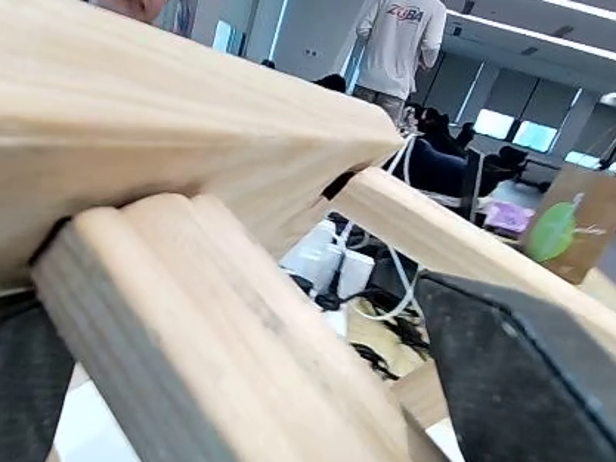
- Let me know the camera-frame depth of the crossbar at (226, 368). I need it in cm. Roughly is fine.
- 6 centimeters.
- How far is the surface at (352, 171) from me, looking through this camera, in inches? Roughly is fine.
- 8 inches.
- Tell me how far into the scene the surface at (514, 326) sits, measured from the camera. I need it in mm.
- 71 millimeters.
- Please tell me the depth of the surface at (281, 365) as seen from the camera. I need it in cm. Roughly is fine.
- 7 centimeters.
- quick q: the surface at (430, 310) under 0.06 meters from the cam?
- No.
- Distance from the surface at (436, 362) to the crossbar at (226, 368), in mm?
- 49 millimeters.
